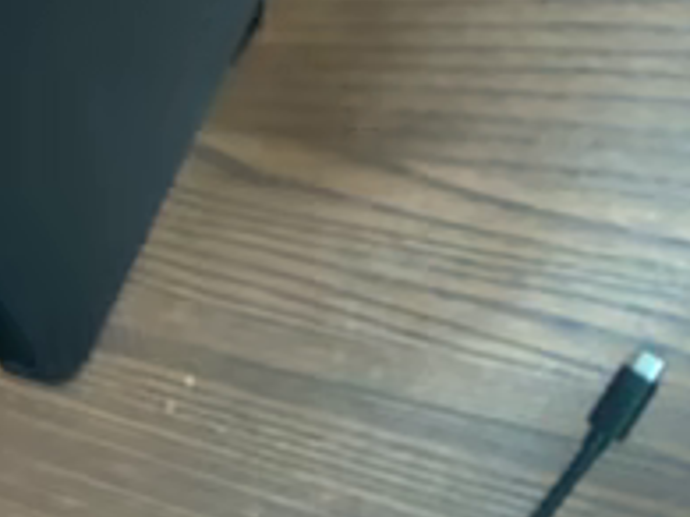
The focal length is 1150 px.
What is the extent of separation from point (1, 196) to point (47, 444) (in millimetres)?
283

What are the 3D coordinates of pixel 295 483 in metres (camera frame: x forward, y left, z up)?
(0.370, 0.016, -0.072)

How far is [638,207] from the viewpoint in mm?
344

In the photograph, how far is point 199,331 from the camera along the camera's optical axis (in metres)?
0.385

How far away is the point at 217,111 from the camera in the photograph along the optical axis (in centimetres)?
39.0

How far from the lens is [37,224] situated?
14.3 cm

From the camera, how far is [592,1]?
35.3 centimetres

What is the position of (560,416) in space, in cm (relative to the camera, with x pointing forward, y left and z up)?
(34.5, -6.4, -4.7)

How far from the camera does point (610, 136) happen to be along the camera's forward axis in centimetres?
34.8

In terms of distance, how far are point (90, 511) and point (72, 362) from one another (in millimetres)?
246

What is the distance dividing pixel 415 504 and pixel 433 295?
0.065 meters

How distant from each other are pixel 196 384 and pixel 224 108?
94 millimetres

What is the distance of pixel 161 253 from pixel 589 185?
0.144 metres

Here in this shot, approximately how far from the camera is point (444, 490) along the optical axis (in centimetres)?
35.5

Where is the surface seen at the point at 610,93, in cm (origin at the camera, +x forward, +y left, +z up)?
(34.9, -8.0, 5.0)

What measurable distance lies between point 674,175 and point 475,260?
6.4cm

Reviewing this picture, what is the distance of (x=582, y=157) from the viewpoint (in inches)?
13.78

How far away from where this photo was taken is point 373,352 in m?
0.365
